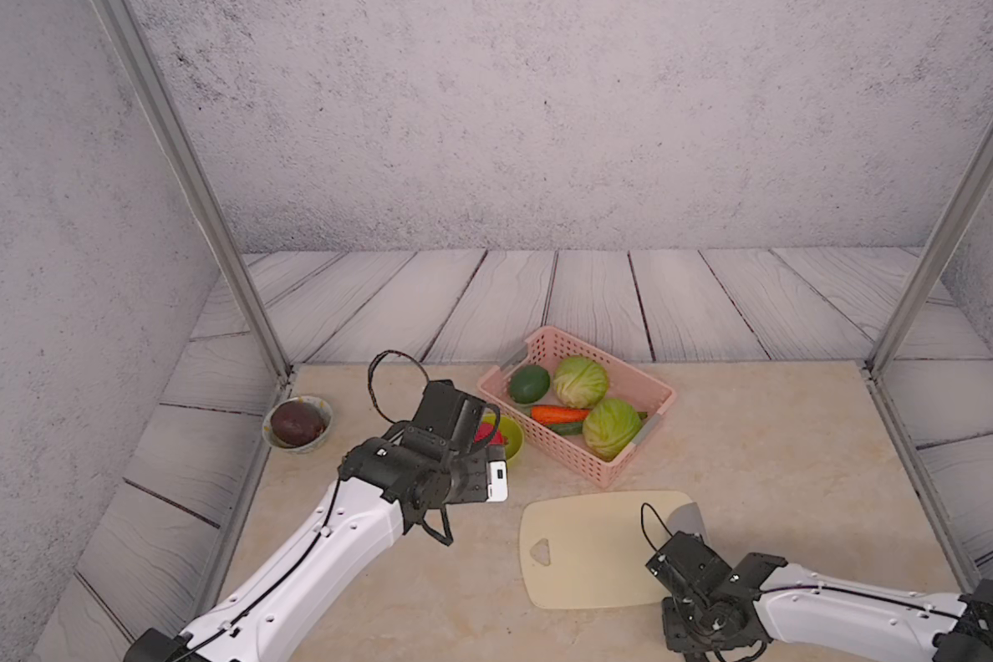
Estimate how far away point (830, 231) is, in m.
1.053
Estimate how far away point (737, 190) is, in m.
0.996
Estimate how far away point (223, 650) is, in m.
0.427
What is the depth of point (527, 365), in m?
1.184
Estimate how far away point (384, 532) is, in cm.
54.0
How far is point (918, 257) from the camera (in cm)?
108.8
